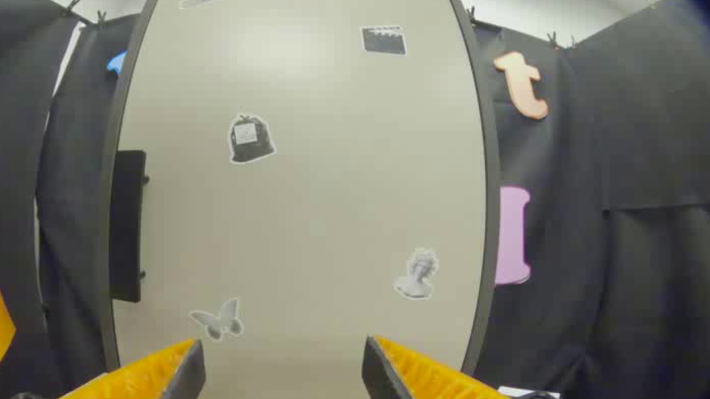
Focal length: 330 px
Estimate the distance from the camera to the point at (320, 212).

Close to 28.3 centimetres.

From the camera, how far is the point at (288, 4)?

About 31.0 centimetres from the camera.

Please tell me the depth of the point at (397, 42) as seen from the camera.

About 32.4 centimetres.

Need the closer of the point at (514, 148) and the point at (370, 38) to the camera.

Going with the point at (370, 38).

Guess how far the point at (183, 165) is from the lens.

Around 26.4 centimetres.

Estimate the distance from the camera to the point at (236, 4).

29.8 centimetres.

